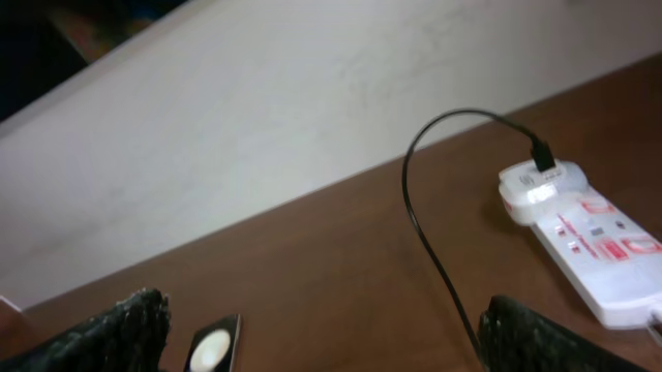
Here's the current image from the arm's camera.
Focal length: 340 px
**Question:** Which of the surface at 467,128 and the surface at 117,259 is at the greater distance from the camera? Answer in JSON.
**Answer:** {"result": "surface at 117,259"}

**Question:** Give me the range from the camera to the surface at 387,101. [centimetres] Answer in JSON.
**Answer:** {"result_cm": 58}

**Question:** i need the depth for the surface at 91,154
[centimetres] Answer in JSON.
**Answer:** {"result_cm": 66}

**Question:** Am I right that the surface at 76,166 is closer to the camera than the surface at 229,352, or not? Answer in JSON.
**Answer:** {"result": false}

**Question:** Say the depth of the surface at 200,344. [centimetres] Answer in JSON.
**Answer:** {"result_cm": 43}

